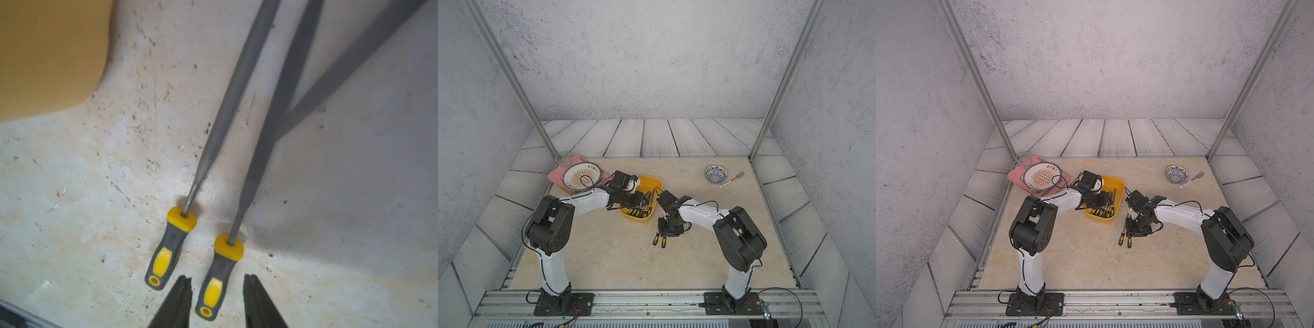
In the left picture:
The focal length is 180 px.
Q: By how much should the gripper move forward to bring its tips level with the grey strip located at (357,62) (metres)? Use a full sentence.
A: The approach depth from the fingertips to the grey strip located at (357,62) is about 0.012 metres.
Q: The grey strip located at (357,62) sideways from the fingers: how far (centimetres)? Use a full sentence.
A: For the fingers to line up with the grey strip located at (357,62), the hand should shift 4.8 centimetres right.
